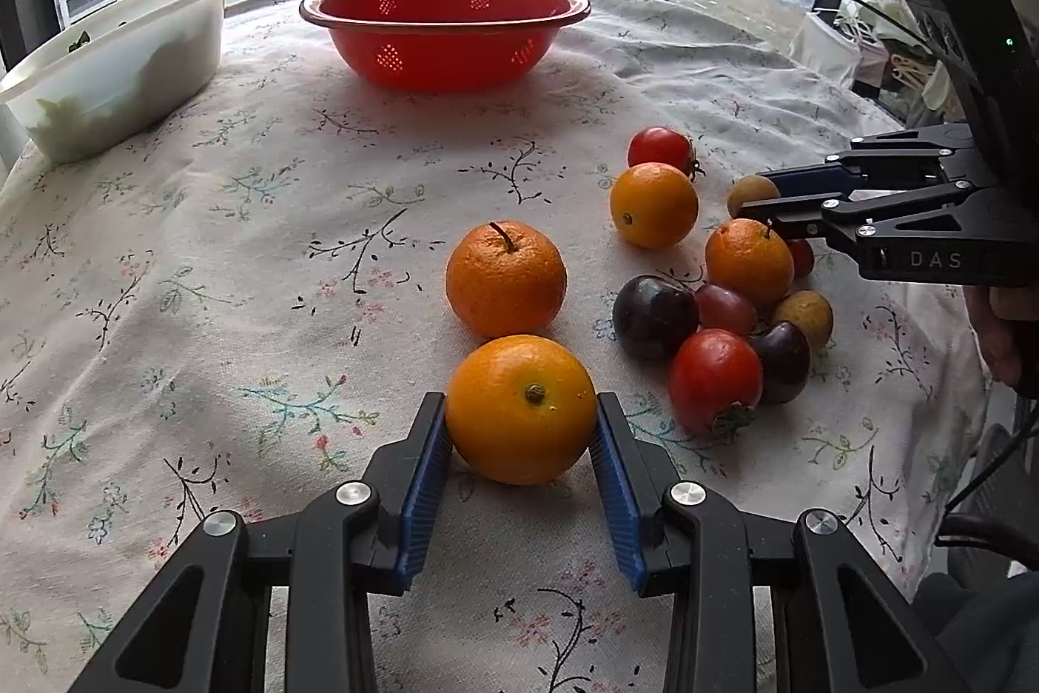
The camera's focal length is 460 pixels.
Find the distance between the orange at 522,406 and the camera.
Maybe 10.8 centimeters.

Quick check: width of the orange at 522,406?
Just about 3.9 centimeters.

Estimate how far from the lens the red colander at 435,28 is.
Roughly 22.8 centimeters.

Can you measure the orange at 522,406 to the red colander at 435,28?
It's about 22.0 centimeters.

